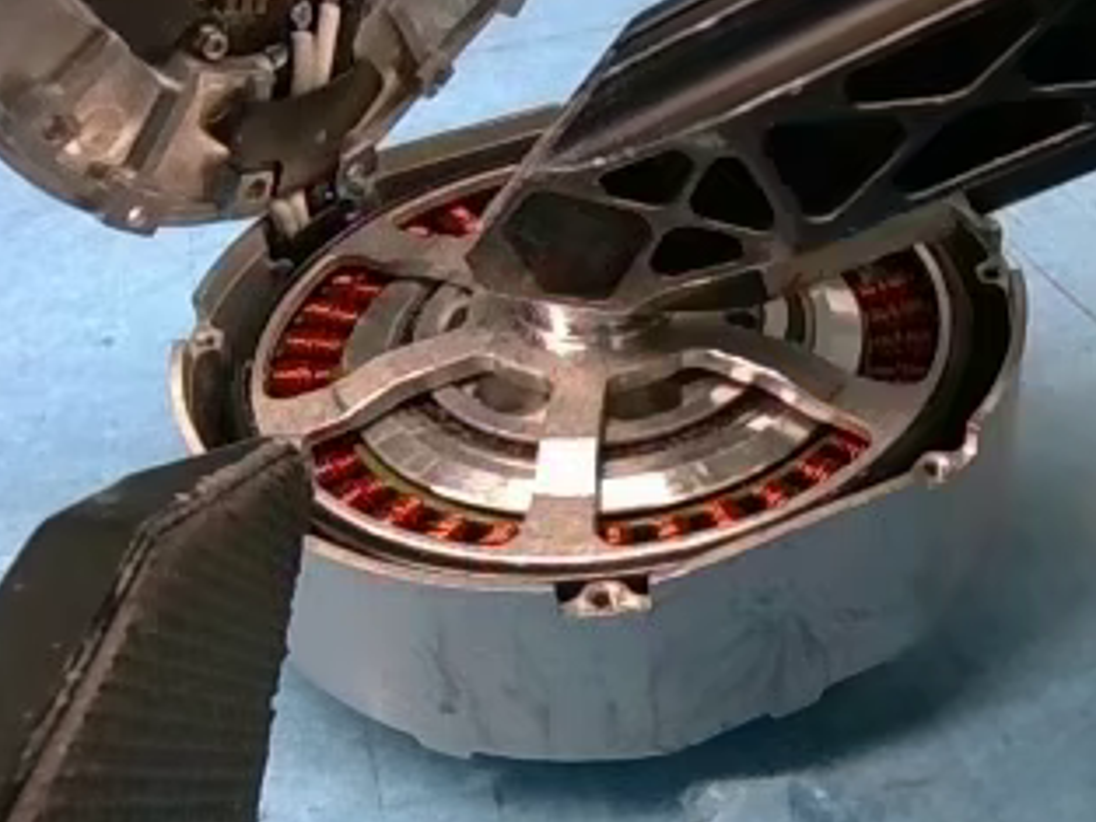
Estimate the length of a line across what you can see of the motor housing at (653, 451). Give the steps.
Real span ~ 9.4 cm
Opposite edges: (175, 400), (1000, 488)
Span in pixels = sqrt((1000 - 175)**2 + (488 - 400)**2) = 830 px
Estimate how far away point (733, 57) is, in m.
0.126
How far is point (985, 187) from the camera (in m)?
0.125
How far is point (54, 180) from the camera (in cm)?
14.9
